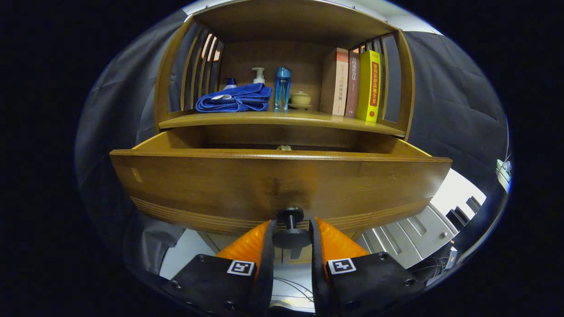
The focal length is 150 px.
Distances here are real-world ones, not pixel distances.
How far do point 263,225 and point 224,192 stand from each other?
5.3 cm

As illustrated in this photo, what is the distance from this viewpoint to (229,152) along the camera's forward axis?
0.13 meters

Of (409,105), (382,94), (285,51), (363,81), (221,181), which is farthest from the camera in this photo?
(285,51)

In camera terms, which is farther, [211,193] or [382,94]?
[382,94]

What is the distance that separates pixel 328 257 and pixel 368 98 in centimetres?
45.2

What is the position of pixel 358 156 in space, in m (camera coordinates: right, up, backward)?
(0.075, 0.003, -0.135)

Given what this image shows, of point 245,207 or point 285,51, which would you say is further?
point 285,51

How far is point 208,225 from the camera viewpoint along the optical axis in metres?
0.15

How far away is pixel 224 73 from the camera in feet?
1.65

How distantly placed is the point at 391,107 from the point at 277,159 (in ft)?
3.50

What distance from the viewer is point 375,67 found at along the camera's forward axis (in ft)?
1.00

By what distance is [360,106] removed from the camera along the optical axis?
1.326 ft

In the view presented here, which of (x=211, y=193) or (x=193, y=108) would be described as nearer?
(x=211, y=193)

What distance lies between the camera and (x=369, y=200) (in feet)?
0.50

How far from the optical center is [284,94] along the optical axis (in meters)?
0.51

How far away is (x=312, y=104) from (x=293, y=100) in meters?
0.12

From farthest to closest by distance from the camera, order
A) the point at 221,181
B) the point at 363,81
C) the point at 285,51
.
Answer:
1. the point at 285,51
2. the point at 363,81
3. the point at 221,181

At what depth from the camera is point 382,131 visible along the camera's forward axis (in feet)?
0.88

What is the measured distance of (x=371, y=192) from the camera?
149 millimetres

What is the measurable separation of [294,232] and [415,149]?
0.30 m

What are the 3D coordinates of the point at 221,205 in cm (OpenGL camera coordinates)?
(-6.5, -5.6, -14.4)

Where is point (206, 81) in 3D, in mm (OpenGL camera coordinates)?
(-272, 314, -419)

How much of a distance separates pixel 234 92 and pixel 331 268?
1.399 feet
